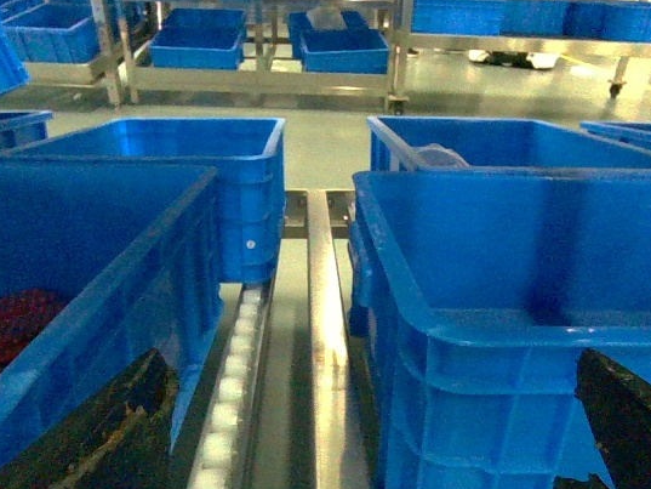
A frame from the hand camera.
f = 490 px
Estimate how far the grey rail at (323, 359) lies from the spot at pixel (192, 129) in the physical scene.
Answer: I'd say 63.4 cm.
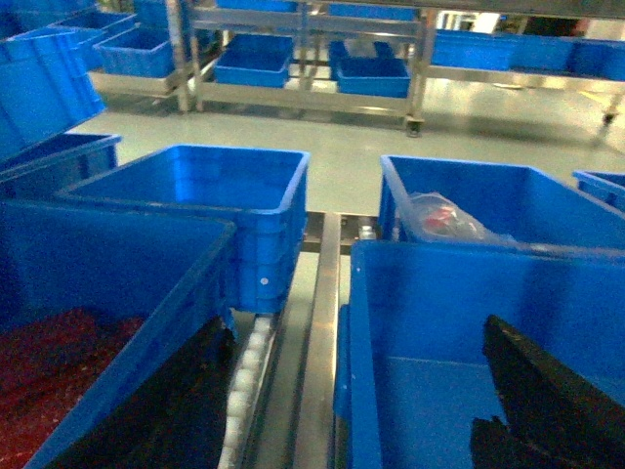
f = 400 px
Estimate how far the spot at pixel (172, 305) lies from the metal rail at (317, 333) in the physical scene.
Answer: I'd say 27.3 cm.
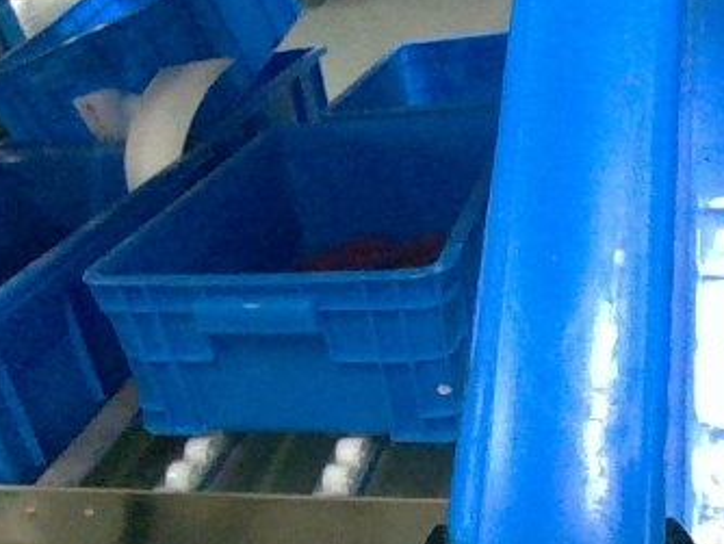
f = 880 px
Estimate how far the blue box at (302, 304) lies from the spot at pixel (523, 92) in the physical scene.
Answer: I'd say 60.8 cm.
